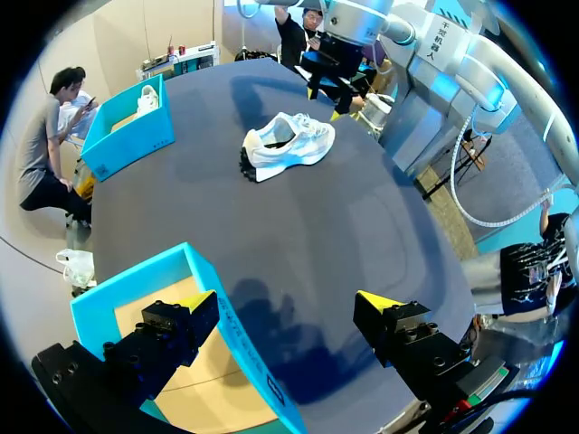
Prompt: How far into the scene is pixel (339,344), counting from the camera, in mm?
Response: ~324 mm

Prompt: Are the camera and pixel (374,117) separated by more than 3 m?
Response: no

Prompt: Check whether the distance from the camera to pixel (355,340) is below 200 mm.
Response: no

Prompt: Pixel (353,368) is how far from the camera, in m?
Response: ~0.30 m

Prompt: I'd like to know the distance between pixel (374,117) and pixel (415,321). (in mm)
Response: ~1950 mm

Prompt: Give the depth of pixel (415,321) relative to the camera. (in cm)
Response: ~6 cm

